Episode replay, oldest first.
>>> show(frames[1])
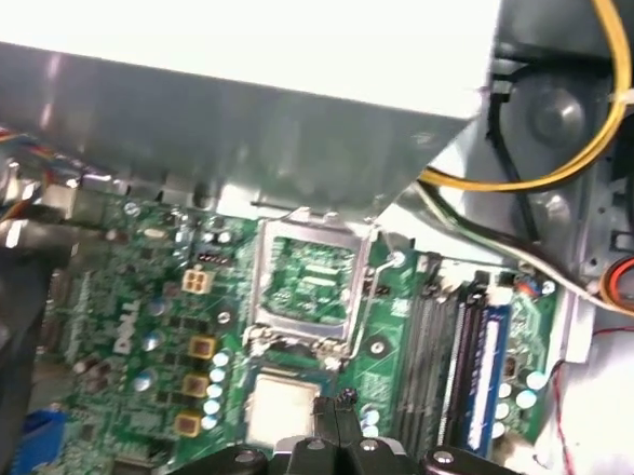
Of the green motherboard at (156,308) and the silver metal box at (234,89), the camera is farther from the green motherboard.
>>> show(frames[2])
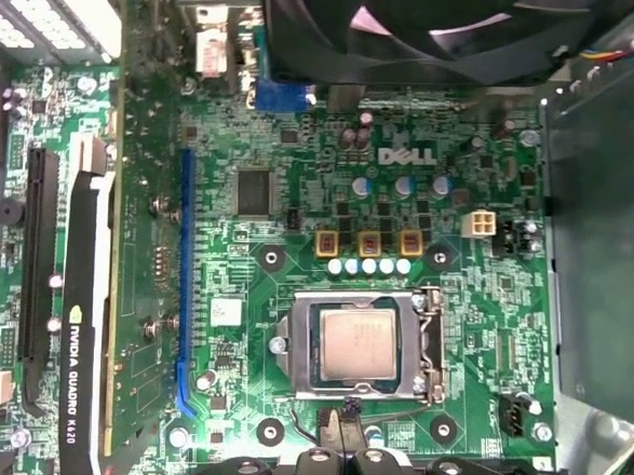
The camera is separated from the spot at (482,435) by 186 mm.
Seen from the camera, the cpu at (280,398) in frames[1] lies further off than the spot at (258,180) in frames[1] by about 42 mm.
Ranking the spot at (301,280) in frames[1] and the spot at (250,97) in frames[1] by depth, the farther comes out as the spot at (301,280) in frames[1].
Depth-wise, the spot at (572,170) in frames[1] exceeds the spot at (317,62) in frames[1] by 92 mm.
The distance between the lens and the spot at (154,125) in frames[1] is 106 mm.
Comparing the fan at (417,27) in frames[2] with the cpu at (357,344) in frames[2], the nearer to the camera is the fan.
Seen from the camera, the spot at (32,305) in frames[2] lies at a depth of 171 mm.
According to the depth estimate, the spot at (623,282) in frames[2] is 163 mm from the camera.
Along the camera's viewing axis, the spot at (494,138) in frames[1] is 222 mm out.
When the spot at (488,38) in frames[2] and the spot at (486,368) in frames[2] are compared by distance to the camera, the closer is the spot at (488,38) in frames[2].
